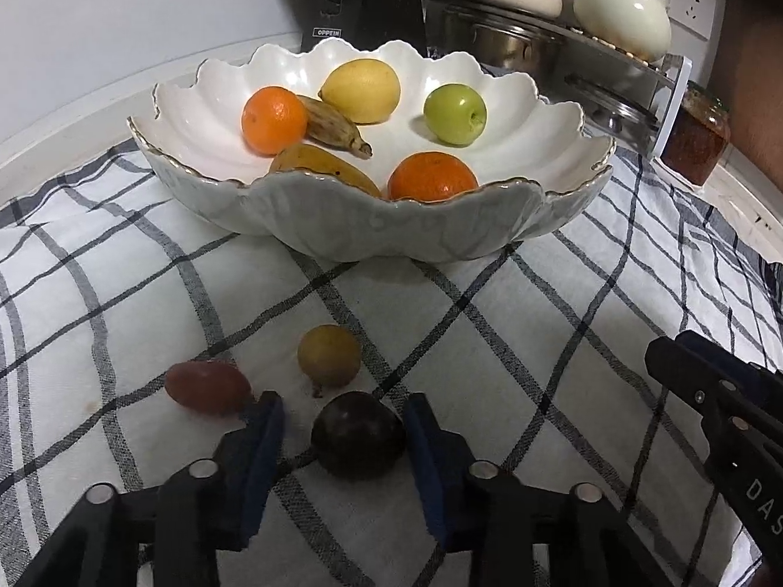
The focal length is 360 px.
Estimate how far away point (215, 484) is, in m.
0.07
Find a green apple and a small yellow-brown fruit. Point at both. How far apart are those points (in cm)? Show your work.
Green apple: pixel (455, 114), depth ≈ 22.5 cm
Small yellow-brown fruit: pixel (330, 355), depth ≈ 12.5 cm
Gap in the image plane ≈ 17.8 cm
Depth gap = 22.5 - 12.5 = 10.0 cm
Total distance = sqrt(gap in the image plane^2 + depth gap^2) = sqrt(17.8^2 + 10.0^2) = 20.4 cm
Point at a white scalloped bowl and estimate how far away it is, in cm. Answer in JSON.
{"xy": [377, 223], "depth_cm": 11.1}
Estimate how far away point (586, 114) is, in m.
0.41
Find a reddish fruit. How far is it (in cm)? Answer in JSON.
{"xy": [207, 387], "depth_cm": 11.8}
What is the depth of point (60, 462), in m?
0.11
